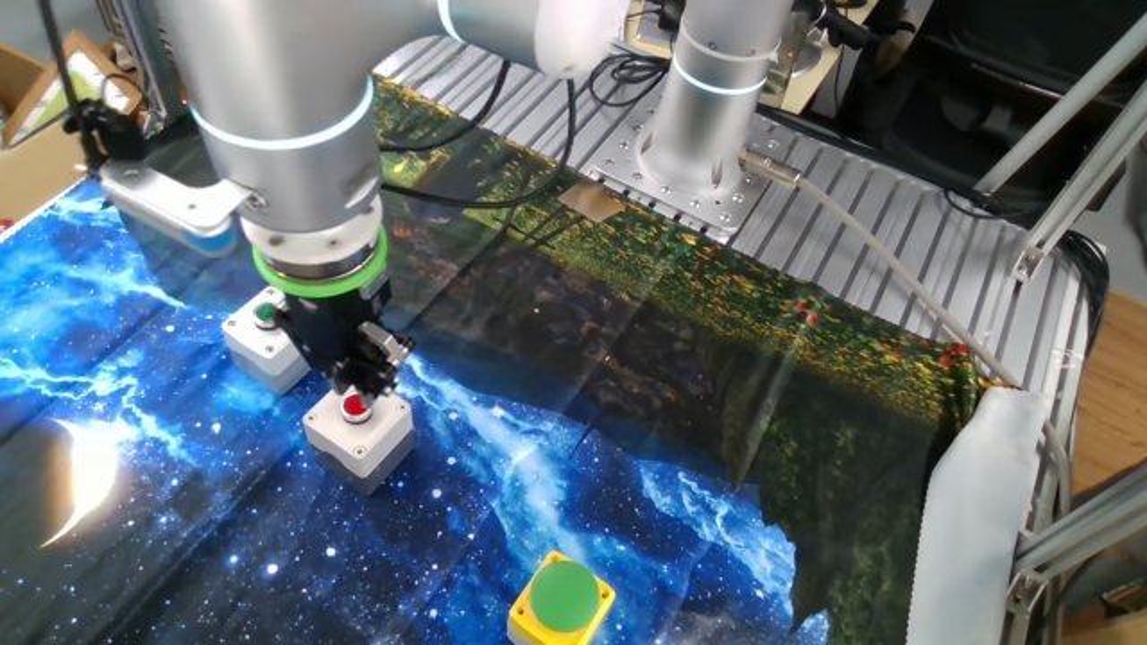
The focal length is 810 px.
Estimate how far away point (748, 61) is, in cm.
98.5
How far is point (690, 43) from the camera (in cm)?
99.8
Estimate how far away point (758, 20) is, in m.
0.94
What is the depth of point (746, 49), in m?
0.97
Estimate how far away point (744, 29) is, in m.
0.95
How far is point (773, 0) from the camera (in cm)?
92.2
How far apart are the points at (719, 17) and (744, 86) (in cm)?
10.3
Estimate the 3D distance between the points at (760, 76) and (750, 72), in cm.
2.5
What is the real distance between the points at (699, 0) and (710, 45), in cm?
5.2
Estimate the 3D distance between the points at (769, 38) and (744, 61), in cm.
3.8
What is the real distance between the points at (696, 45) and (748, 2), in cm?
8.7
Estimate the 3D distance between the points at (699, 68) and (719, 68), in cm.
2.6
